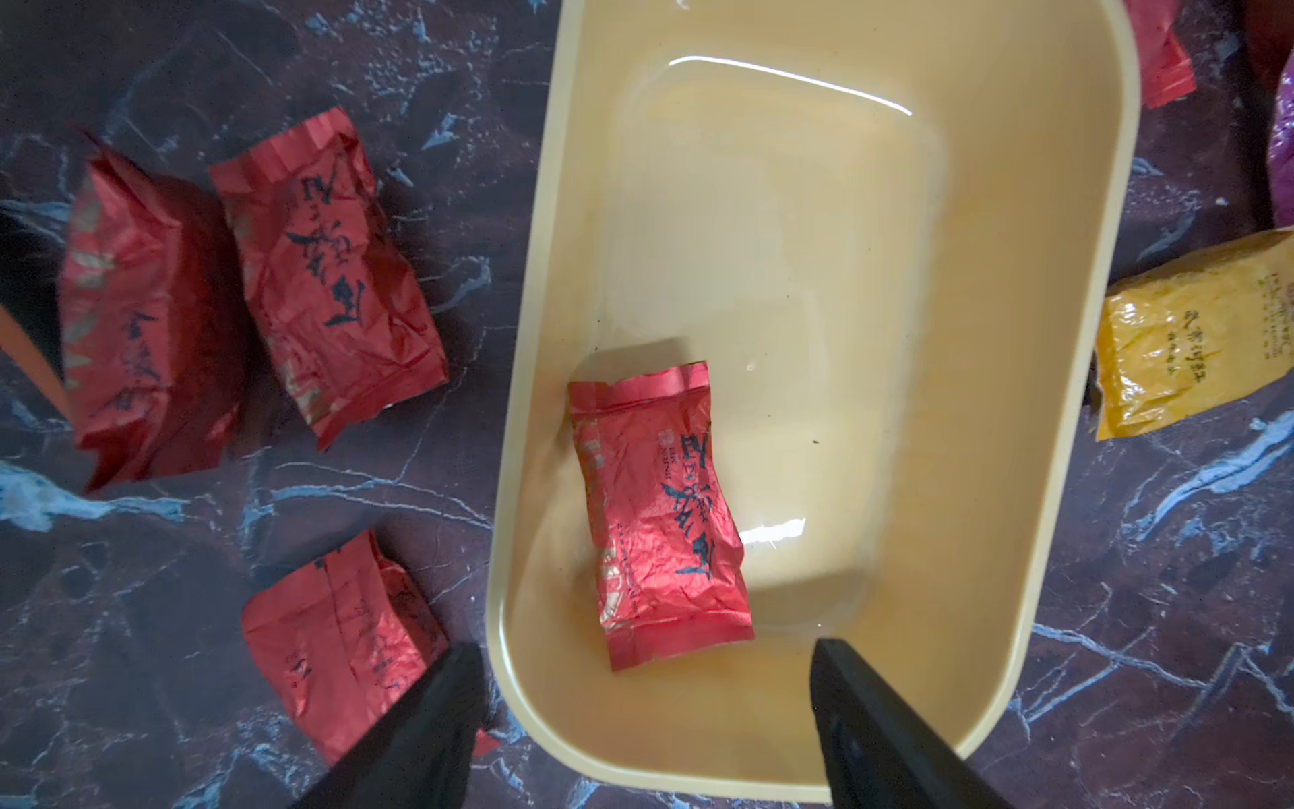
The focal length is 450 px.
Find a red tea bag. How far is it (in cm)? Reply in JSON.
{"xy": [671, 588], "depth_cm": 15.8}
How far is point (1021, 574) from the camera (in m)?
0.14
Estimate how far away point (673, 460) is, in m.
0.16
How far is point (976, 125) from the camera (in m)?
0.17
